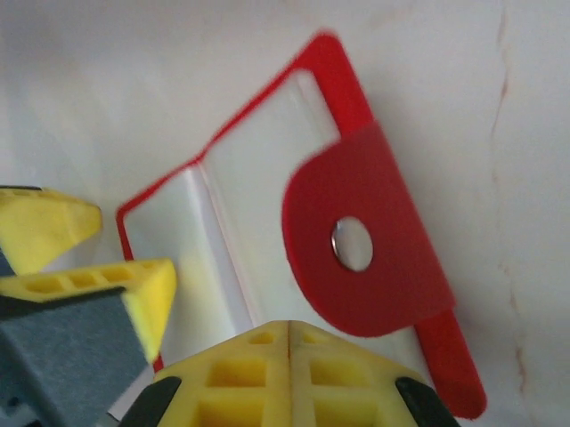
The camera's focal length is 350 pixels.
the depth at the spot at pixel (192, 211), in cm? Approximately 14.6 cm.
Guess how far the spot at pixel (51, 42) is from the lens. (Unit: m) 0.222 m.
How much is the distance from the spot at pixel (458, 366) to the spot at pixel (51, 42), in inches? Around 11.0 in, point to point.
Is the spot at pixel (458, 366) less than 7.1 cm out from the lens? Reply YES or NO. NO.
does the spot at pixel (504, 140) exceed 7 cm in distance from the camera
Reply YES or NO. YES.
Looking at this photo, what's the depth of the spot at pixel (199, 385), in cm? About 6.2 cm.
